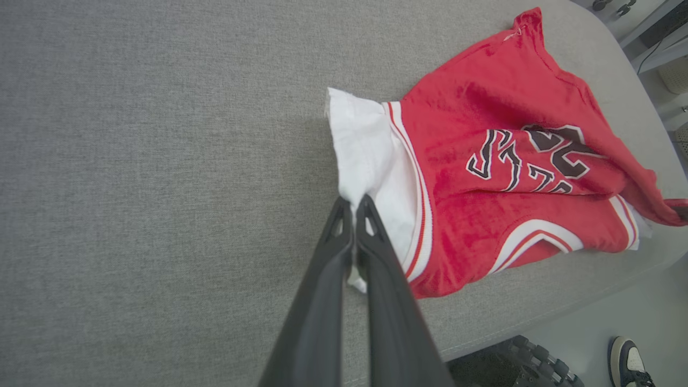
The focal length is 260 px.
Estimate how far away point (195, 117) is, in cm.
17.4
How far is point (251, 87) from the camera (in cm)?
19.1
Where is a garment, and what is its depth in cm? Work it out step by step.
Position in the image: (493, 165)
Edges: (457, 55), (538, 260)
Apparent size = sqrt((538 - 457)**2 + (260 - 55)**2) = 220 px
Physical size ~ 20.8 cm
Distance from the camera = focal length * physical size / apparent size = 260 * 20.8 / 220 = 24.6 cm
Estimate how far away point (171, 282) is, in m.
0.151
